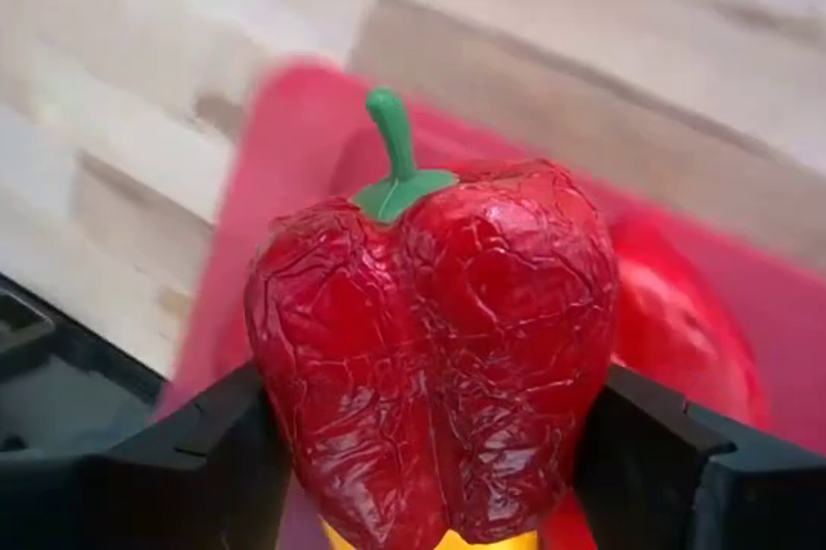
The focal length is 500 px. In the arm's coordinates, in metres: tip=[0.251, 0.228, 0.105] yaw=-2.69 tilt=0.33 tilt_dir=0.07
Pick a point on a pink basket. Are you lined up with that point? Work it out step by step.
Pink basket: at (745, 307)
Spot straight below the gripper: (433, 360)
Offset right in the picture ≈ 0.097 m
Offset up in the picture ≈ -0.013 m (as if seen from straight overhead; perspective puts the point's pixel above the landing spot)
Picture right, in the arm's axes = (cos(yaw), sin(yaw)) = (cos(-2.69), sin(-2.69)) = (-0.900, -0.436)
Picture up, in the arm's axes = (-sin(yaw), cos(yaw)) = (0.436, -0.900)
Move = offset right × picture right + offset up × picture up = 0.097 × (-0.900, -0.436) + (-0.013) × (0.436, -0.900) = (-0.093, -0.031) m
New position = tip + move = (0.251, 0.228) + (-0.093, -0.031) = (0.158, 0.197) m
Distance to move = √((-0.093)² + (-0.031)²) = 0.098 m
Lined up (within 0.02 m)? 0.098 ≥ 0.02, so no
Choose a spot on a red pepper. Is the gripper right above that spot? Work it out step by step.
Red pepper: at (432, 352)
Spot straight below the gripper: (433, 360)
Offset right in the picture ≈ 0.006 m
Offset up in the picture ≈ 0.014 m
Picture right, in the arm's axes = (cos(yaw), sin(yaw)) = (cos(-2.69), sin(-2.69)) = (-0.900, -0.436)
Picture up, in the arm's axes = (-sin(yaw), cos(yaw)) = (0.436, -0.900)
Move = offset right × picture right + offset up × picture up = 0.006 × (-0.900, -0.436) + 0.014 × (0.436, -0.900) = (0.001, -0.015) m
New position = tip + move = (0.251, 0.228) + (0.001, -0.015) = (0.252, 0.213) m
Distance to move = √(0.001² + (-0.015)²) = 0.015 m
Lined up (within 0.02 m)? 0.015 < 0.02, so yes
